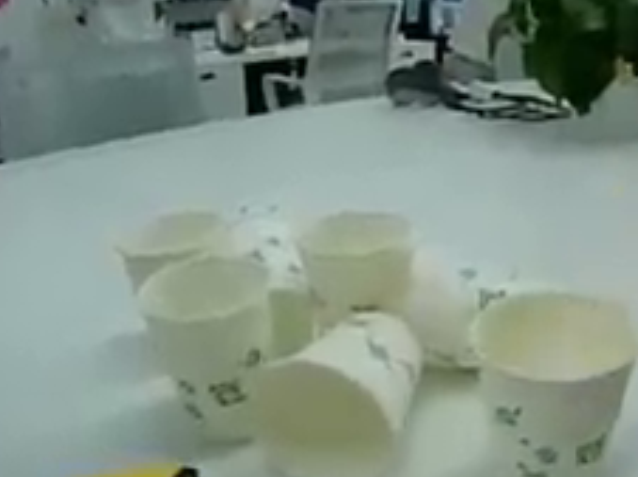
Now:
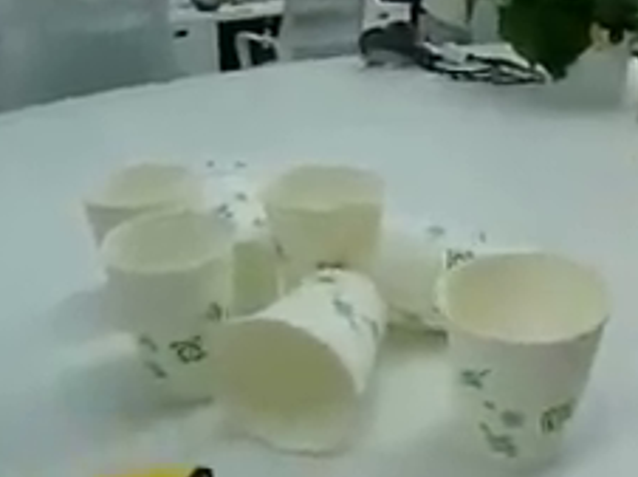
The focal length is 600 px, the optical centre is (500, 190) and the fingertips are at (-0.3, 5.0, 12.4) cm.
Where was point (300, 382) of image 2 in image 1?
[337, 423]
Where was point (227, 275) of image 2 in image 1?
[264, 321]
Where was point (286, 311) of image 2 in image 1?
[321, 353]
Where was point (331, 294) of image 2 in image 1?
[366, 337]
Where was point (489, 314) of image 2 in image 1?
[522, 353]
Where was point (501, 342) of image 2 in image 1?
[533, 380]
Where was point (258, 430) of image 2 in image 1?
[297, 471]
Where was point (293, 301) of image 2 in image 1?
[328, 343]
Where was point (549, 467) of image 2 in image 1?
out of view
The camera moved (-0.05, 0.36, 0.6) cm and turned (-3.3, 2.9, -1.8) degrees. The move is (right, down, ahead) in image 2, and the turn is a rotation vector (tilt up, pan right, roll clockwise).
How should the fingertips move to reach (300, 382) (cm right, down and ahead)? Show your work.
In image 1: (337, 423)
Lens distortion: too large to triangulate
Estimated depth: about 24.7 cm
Right of the camera: about -8.9 cm
Down from the camera: about 8.5 cm
Offset = (right, down, depth) - fingertips = (-8.9, 8.5, 24.7) - (-0.3, 5.0, 12.4) = (-8.6, 3.5, 12.3) cm
Would closing now pinch that exact spot? no
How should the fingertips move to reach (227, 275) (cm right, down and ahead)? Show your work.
In image 1: (264, 321)
Lens distortion: too large to triangulate
Estimated depth: about 26.7 cm
Right of the camera: about -13.2 cm
Down from the camera: about 4.1 cm
Offset = (right, down, depth) - fingertips = (-13.2, 4.1, 26.7) - (-0.3, 5.0, 12.4) = (-12.9, -0.9, 14.3) cm
Would closing now pinch that exact spot? no
